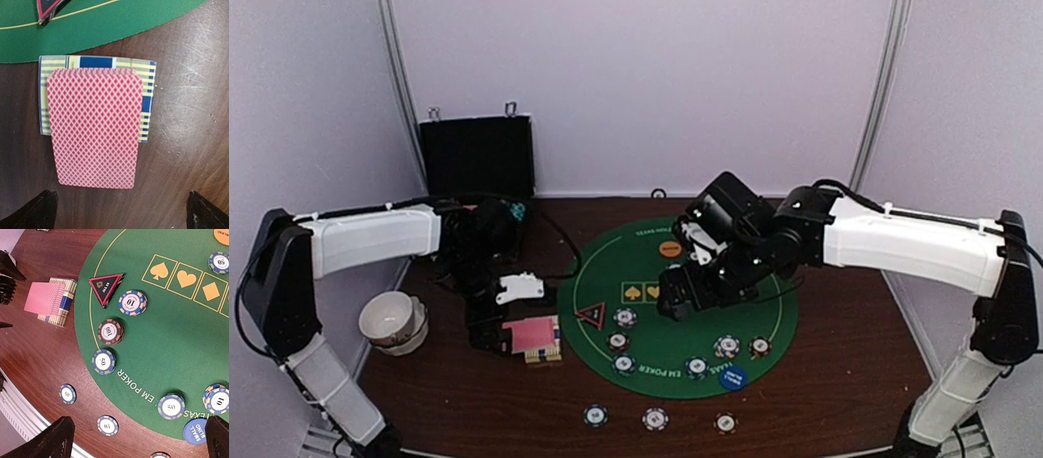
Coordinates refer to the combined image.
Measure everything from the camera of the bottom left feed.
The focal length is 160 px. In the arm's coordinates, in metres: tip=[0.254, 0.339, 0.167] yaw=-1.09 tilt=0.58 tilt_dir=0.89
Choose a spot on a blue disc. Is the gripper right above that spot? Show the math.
Blue disc: pixel (197, 432)
Where the gripper would land: (164, 388)
Error right in the picture ≈ 0.053 m
Error up in the picture ≈ -0.073 m
Picture right, in the arm's axes = (cos(yaw), sin(yaw)) = (cos(-1.09), sin(-1.09)) = (0.462, -0.887)
Picture up, in the arm's axes = (-sin(yaw), cos(yaw)) = (0.887, 0.462)
Move = error right × picture right + error up × picture up = 0.053 × (0.462, -0.887) + (-0.073) × (0.887, 0.462) = (-0.040, -0.081) m
Goal = tip + move = (0.254, 0.339) + (-0.040, -0.081) = (0.214, 0.258) m
Length of the move = √((-0.040)² + (-0.081)²) = 0.090 m
Lined up (within 0.02 m)? 0.090 ≥ 0.02, so no
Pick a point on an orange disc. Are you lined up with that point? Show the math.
Orange disc: pixel (225, 236)
Where the gripper would land: (164, 388)
Error right in the picture ≈ 0.133 m
Error up in the picture ≈ 0.259 m
Picture right, in the arm's axes = (cos(yaw), sin(yaw)) = (cos(-1.09), sin(-1.09)) = (0.462, -0.887)
Picture up, in the arm's axes = (-sin(yaw), cos(yaw)) = (0.887, 0.462)
Move = error right × picture right + error up × picture up = 0.133 × (0.462, -0.887) + 0.259 × (0.887, 0.462) = (0.291, 0.002) m
Goal = tip + move = (0.254, 0.339) + (0.291, 0.002) = (0.545, 0.341) m
Length of the move = √(0.291² + 0.002²) = 0.291 m
Lined up (within 0.02 m)? 0.291 ≥ 0.02, so no
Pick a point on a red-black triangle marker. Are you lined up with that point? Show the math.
Red-black triangle marker: pixel (105, 286)
Where the gripper would land: (164, 388)
Error right in the picture ≈ -0.089 m
Error up in the picture ≈ 0.168 m
Picture right, in the arm's axes = (cos(yaw), sin(yaw)) = (cos(-1.09), sin(-1.09)) = (0.462, -0.887)
Picture up, in the arm's axes = (-sin(yaw), cos(yaw)) = (0.887, 0.462)
Move = error right × picture right + error up × picture up = -0.089 × (0.462, -0.887) + 0.168 × (0.887, 0.462) = (0.108, 0.157) m
Goal = tip + move = (0.254, 0.339) + (0.108, 0.157) = (0.362, 0.496) m
Length of the move = √(0.108² + 0.157²) = 0.191 m
Lined up (within 0.02 m)? 0.191 ≥ 0.02, so no
